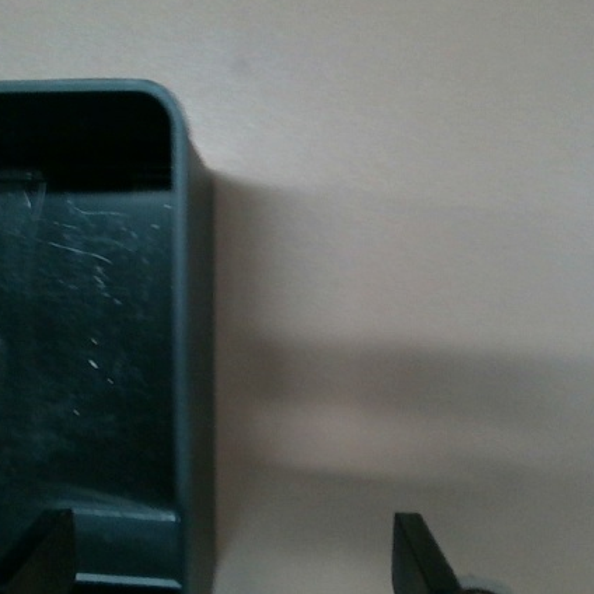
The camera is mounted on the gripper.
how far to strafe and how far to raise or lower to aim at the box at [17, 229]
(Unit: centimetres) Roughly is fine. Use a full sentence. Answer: The planar move that aligns the end effector with the box at [17, 229] is 12 cm to the left and 10 cm up.
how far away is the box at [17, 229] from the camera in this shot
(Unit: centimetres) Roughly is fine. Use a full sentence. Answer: The estimated depth of the box at [17, 229] from the camera is 27 cm.
